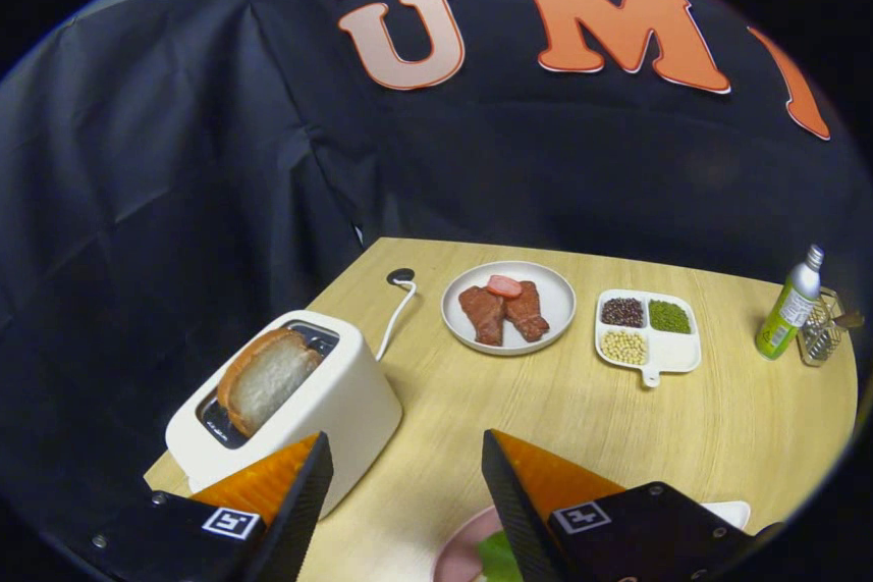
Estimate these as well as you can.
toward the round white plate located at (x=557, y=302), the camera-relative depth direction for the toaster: farther
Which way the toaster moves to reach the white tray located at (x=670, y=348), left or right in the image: right.
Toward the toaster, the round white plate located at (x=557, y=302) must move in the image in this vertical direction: down.
